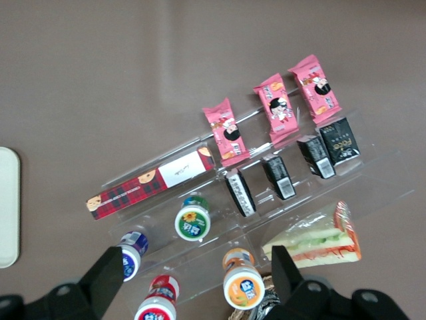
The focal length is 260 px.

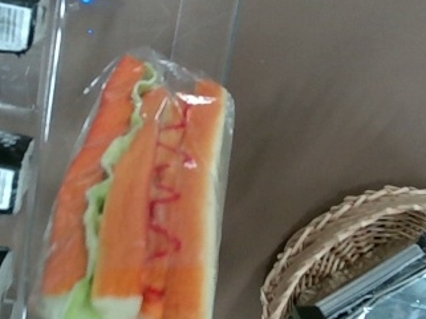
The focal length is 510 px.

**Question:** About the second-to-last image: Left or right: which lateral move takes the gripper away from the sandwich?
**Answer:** left

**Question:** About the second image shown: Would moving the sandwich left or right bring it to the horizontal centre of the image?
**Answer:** right

